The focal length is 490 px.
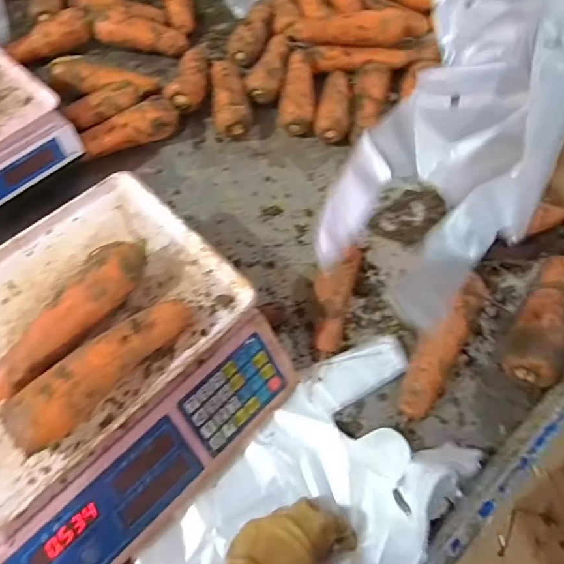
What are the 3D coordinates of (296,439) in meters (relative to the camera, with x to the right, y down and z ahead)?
(0.010, 0.162, 0.549)

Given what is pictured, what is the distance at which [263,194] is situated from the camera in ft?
2.344

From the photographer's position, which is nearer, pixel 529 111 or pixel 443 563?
pixel 529 111

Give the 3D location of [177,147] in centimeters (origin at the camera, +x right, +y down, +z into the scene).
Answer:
(-17.1, -21.9, 74.8)

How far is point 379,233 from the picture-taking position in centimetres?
70.6

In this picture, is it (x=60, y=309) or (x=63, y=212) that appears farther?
(x=63, y=212)

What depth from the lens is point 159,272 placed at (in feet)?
1.643

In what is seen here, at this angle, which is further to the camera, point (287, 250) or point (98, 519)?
point (287, 250)

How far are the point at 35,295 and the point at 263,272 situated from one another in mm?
294

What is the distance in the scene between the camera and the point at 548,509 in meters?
1.395

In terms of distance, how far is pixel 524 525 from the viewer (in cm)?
139.4

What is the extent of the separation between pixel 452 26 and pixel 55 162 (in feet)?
1.678

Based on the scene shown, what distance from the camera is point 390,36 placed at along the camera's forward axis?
81.9 cm

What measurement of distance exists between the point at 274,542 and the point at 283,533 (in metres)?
0.011

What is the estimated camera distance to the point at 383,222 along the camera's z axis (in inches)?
28.48

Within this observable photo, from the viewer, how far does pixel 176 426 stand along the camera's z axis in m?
0.480

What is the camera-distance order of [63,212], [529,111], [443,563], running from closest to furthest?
[529,111]
[443,563]
[63,212]

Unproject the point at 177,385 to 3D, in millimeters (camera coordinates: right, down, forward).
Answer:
(-104, 96, 473)

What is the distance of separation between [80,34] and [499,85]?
0.721 m

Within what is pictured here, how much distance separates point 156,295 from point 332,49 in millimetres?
577

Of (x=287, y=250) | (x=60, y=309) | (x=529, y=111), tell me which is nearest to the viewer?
(x=529, y=111)

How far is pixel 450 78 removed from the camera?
1.333 feet

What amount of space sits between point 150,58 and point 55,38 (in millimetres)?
172
